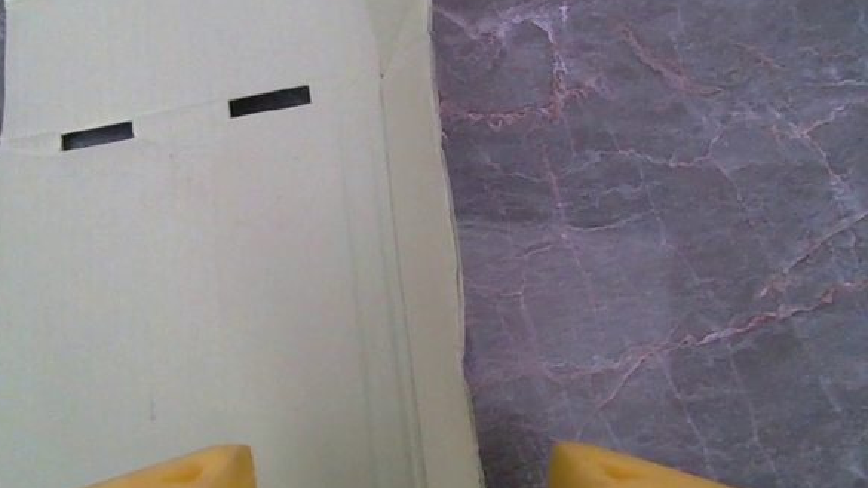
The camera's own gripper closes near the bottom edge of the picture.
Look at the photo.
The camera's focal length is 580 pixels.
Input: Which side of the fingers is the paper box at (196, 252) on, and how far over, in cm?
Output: 5.0 centimeters to the left.
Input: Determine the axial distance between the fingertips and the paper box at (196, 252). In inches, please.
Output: 2.3 inches.
